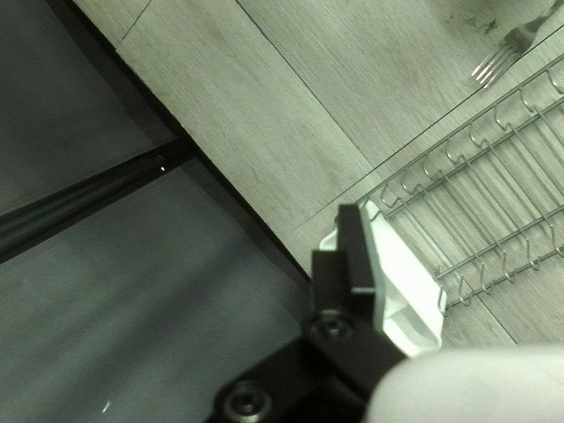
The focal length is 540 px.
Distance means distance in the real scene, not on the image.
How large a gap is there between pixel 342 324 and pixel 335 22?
19.51 inches

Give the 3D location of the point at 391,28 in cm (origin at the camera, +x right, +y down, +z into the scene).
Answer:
(10.8, -18.0, 53.1)

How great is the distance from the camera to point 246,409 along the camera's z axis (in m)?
0.09

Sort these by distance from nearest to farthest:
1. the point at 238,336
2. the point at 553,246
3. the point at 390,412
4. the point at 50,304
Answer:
the point at 390,412
the point at 50,304
the point at 553,246
the point at 238,336

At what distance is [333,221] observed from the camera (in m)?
0.64

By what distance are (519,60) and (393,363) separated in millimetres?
482

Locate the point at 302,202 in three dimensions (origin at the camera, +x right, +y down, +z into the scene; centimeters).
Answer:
(2.5, -1.0, 64.2)

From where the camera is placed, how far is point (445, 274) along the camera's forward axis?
1.974 ft

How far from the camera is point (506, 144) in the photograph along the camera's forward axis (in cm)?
52.7

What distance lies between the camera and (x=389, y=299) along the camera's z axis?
53.9 cm

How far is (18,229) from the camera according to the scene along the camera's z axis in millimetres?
524

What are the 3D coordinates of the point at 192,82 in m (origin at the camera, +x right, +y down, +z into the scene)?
(-0.104, -0.151, 0.639)

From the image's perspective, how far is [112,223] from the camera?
0.60 meters

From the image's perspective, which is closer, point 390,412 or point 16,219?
point 390,412

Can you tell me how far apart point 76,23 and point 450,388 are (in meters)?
0.76

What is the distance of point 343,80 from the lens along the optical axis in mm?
568

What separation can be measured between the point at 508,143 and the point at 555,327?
213 millimetres

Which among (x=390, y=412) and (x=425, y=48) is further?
(x=425, y=48)

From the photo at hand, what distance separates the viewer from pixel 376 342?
0.330 ft

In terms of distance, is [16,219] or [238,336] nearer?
[16,219]

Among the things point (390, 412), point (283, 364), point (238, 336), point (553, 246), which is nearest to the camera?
point (390, 412)

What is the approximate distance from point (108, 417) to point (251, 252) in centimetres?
29.8

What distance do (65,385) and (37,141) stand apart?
0.28m
